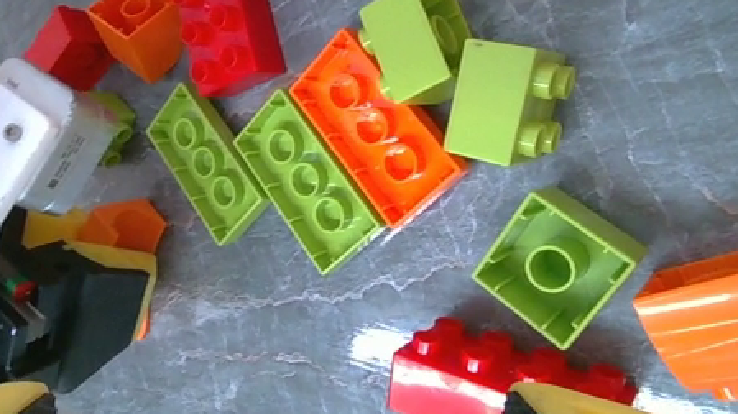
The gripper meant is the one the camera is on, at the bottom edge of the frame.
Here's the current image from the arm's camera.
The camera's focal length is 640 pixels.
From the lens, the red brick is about 7 inches away.
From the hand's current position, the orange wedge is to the right.
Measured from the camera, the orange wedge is 6 inches away.
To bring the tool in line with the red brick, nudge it right.
